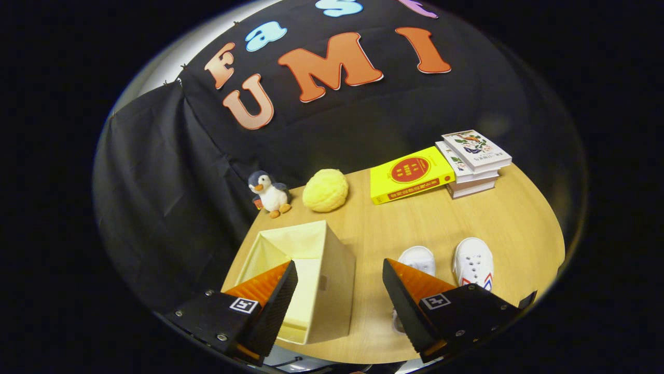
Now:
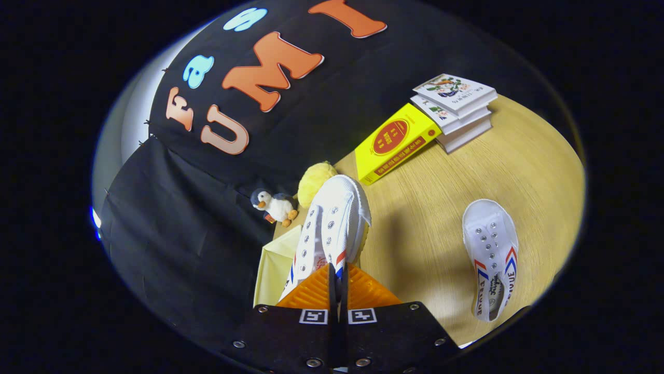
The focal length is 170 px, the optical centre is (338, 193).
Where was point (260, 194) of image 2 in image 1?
[262, 177]
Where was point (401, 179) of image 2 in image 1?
[408, 208]
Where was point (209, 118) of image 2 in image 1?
[245, 85]
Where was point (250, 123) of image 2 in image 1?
[281, 106]
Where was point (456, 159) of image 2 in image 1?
[458, 205]
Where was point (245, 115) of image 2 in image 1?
[281, 96]
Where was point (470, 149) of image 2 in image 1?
[471, 199]
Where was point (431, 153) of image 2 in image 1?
[439, 194]
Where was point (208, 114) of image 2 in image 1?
[246, 81]
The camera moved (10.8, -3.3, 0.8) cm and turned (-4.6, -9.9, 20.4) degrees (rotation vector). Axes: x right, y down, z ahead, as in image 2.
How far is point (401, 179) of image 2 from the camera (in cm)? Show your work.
Match in image 1: (408, 208)
Lens distortion: small
Without the rotation = (408, 208) rotated by (4.6, 9.9, -20.4) degrees = (443, 162)
Disparity in x = 443 - 401 = 42 px
Pixels from centre = 443 - 338 = 105 px
Depth = (focal length * move right - pixels from centre * move ahead) / disparity = (170 * 10.8 - 105 * 0.8) / 42 = (1836 - 84) / 42 = 1752 / 42 = 41.7 cm
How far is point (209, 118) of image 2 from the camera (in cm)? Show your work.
Match in image 1: (245, 85)
Lens distortion: too large to triangulate
Depth by eye: about 59.6 cm
